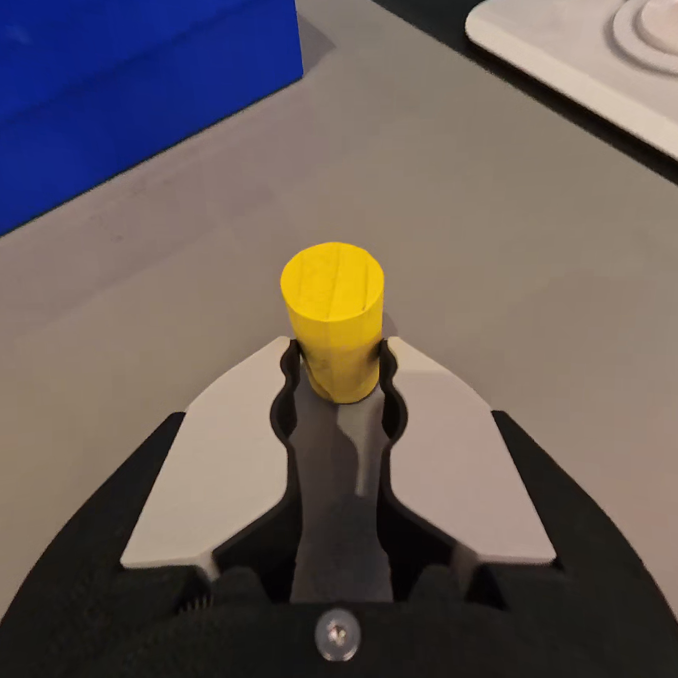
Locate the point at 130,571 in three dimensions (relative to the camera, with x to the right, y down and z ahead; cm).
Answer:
(-3.3, 3.7, 5.9)

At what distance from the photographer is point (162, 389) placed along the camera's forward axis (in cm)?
18.0

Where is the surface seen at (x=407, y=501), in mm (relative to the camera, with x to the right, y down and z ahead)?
(13, 31, 70)

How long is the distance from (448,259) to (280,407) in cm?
12.9

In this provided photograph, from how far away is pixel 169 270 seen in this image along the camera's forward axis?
8.38 inches

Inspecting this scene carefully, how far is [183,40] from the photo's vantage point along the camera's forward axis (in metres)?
0.219

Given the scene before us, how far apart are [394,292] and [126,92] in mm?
184

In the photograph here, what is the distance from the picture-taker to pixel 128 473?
3.02 inches

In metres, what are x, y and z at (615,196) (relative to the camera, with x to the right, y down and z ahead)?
(0.136, -0.069, 0.195)

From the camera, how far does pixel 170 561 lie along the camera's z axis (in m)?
0.061

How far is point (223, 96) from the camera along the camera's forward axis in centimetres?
25.4

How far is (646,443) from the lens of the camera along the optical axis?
0.141 m

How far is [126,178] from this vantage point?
253 millimetres

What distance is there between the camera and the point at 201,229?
22.4cm
